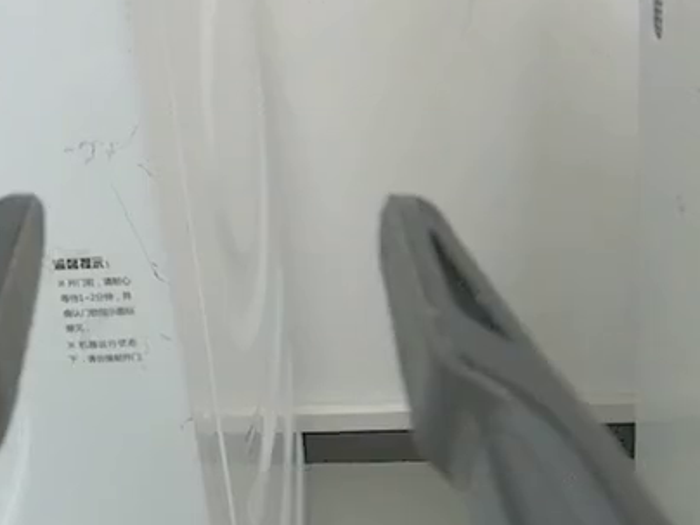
the point at (470, 442) camera range: 3.5 inches
depth reading for the point at (380, 75): 32.0 inches
the point at (337, 285) depth value: 35.4 inches
depth to the point at (6, 479): 14.5 inches
closest to lens, the point at (505, 99) or the point at (395, 449): the point at (505, 99)
the point at (193, 156) depth (from camera): 15.2 inches
the point at (505, 99) to the point at (380, 75) dist: 4.6 inches
